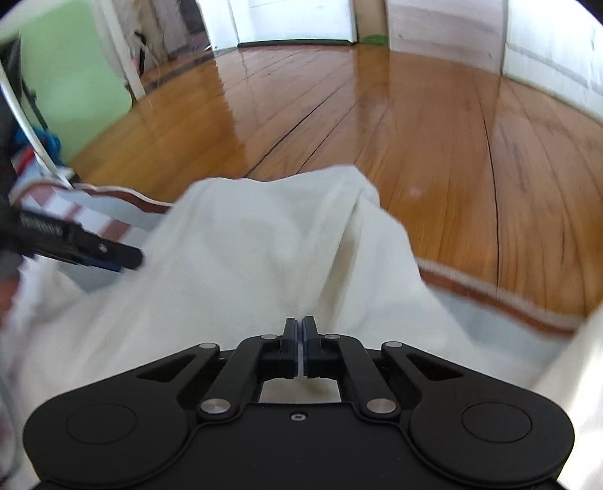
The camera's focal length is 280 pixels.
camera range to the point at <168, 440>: 4.6cm
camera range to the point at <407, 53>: 73.5cm
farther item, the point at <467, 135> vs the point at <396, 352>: The point at <467, 135>
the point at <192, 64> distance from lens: 116.0cm
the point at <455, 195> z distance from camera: 31.0cm
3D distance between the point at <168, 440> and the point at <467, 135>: 53.6cm
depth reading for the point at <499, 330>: 20.3cm
